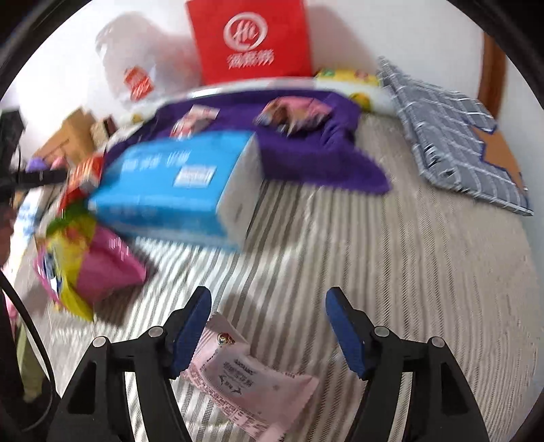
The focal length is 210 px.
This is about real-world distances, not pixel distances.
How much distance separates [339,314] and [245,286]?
70 mm

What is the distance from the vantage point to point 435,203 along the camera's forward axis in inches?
6.38

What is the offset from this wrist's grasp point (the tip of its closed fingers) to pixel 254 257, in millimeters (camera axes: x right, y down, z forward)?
(-11, -21, 24)

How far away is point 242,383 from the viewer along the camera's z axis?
0.10 metres

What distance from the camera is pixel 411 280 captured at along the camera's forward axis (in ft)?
0.41

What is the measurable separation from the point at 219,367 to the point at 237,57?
474 mm

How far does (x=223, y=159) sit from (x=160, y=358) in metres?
0.12

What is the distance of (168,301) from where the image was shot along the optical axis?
5.43 inches

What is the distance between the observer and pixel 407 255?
0.451 ft

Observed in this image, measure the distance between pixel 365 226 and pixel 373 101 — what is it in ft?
0.85

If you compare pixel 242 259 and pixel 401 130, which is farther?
pixel 401 130

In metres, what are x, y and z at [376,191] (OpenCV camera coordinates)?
(0.100, -0.042, 0.173)

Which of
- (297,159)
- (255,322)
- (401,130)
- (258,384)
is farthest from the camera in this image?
(401,130)

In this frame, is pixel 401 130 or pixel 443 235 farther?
pixel 401 130

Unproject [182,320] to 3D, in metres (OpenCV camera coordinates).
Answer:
(-0.037, 0.036, 0.079)

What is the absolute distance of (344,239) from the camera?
0.15 m

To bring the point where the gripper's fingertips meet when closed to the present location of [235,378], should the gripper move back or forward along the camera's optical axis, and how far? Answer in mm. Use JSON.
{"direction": "back", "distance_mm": 34}

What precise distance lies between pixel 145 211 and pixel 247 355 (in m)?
0.12

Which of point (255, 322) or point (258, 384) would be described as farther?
point (255, 322)

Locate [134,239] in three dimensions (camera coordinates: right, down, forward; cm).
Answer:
(-13.1, 0.3, 17.6)

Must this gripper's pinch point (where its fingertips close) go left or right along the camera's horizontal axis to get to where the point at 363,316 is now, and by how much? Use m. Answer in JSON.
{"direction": "right", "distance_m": 0.041}

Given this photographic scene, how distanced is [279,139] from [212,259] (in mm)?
163

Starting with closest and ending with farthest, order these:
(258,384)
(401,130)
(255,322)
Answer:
(258,384)
(255,322)
(401,130)

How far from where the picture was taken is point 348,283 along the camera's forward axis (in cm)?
13.3

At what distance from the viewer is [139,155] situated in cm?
15.6

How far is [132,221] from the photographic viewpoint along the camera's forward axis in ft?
0.48

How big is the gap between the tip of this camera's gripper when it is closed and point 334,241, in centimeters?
6.3
